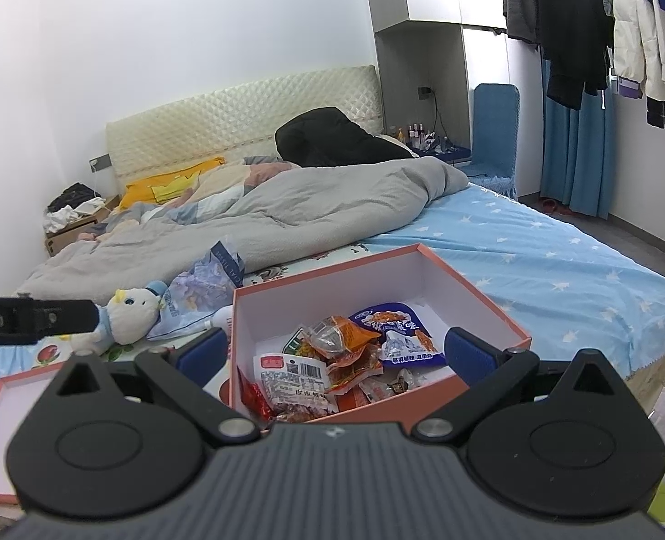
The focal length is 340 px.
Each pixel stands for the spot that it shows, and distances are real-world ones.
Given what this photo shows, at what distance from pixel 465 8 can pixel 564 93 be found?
86.8 centimetres

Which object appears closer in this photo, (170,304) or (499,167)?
(170,304)

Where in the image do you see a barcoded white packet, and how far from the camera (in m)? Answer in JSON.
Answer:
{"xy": [294, 379], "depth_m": 0.452}

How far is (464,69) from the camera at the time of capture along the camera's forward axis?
1667 millimetres

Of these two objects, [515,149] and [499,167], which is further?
[499,167]

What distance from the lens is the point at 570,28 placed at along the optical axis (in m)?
0.834

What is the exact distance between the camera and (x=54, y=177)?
1637mm

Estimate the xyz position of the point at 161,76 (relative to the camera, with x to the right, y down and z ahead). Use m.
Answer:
(-1.102, -1.213, 1.696)

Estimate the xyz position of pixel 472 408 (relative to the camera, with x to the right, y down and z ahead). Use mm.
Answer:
(29, 29, 62)

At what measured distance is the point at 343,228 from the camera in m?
0.861

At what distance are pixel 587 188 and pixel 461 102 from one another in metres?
1.088

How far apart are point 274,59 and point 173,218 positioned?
1360 mm

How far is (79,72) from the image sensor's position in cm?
149.1

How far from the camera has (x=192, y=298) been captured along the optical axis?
667mm

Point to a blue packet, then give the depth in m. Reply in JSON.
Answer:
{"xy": [394, 337], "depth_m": 0.505}

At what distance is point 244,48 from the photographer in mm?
1753

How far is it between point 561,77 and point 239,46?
6.051 ft

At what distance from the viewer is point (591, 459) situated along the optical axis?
0.039 m

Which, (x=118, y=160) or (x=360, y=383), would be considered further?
(x=118, y=160)

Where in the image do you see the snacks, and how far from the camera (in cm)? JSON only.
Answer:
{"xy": [331, 369], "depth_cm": 48.5}
